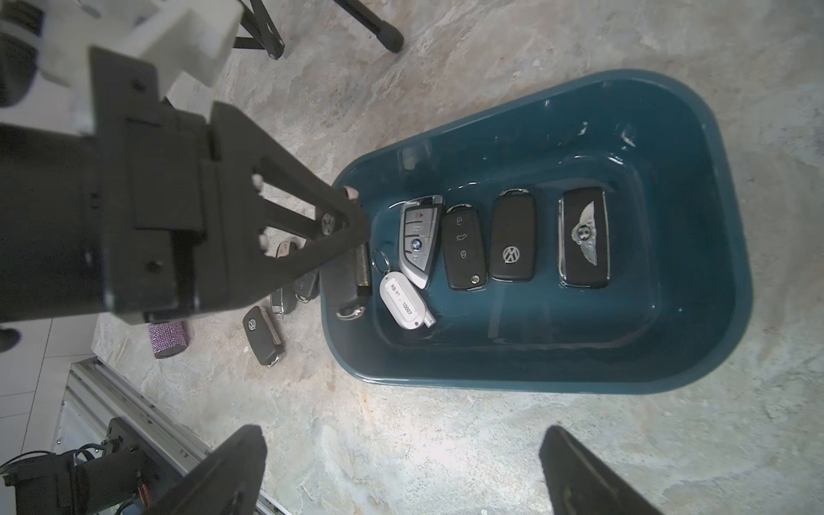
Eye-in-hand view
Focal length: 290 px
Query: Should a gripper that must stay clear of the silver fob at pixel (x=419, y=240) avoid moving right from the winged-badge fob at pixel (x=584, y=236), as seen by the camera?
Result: no
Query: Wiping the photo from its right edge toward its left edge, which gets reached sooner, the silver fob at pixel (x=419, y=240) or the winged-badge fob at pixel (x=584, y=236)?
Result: the winged-badge fob
